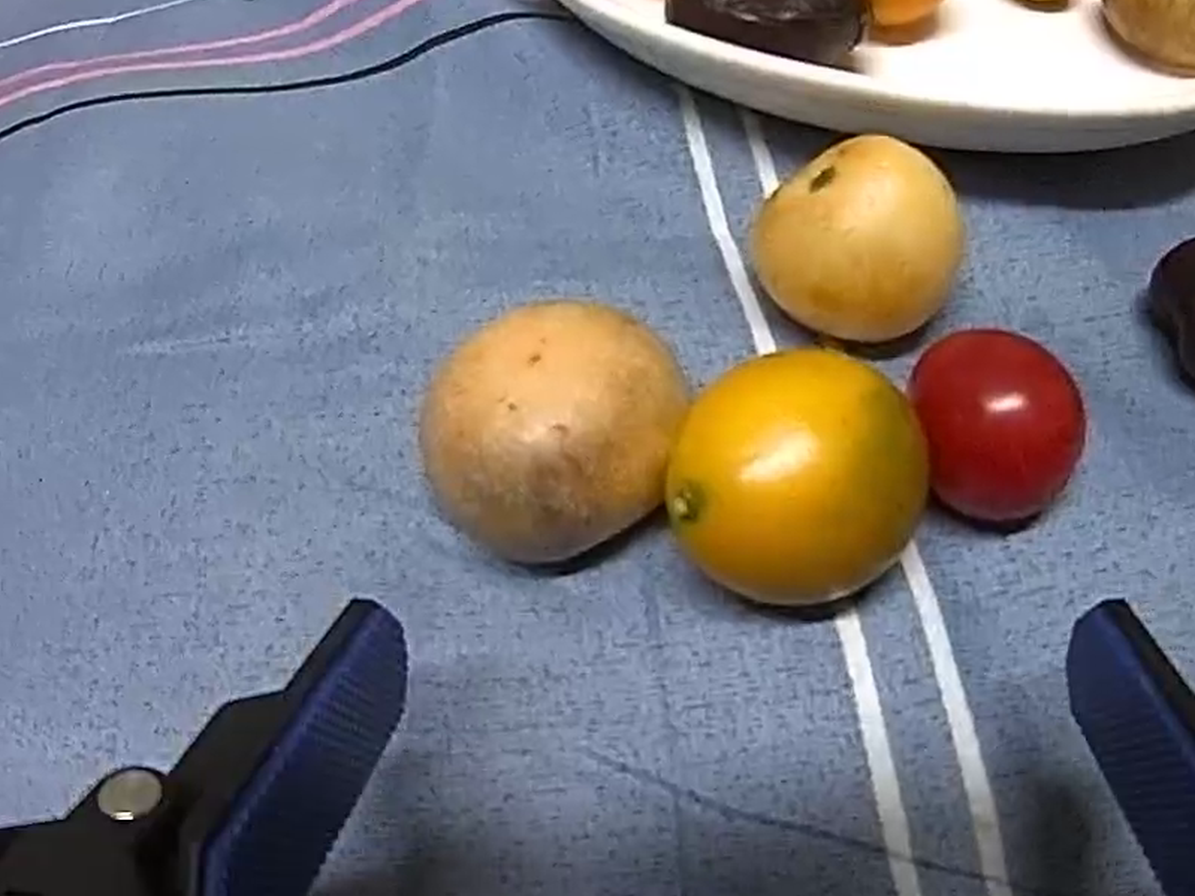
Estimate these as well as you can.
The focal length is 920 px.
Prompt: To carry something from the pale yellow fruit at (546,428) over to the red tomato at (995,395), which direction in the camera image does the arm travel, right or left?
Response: Right.

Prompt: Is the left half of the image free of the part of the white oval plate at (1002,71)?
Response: Yes.

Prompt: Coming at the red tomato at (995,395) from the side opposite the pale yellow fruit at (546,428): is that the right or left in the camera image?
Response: Right.

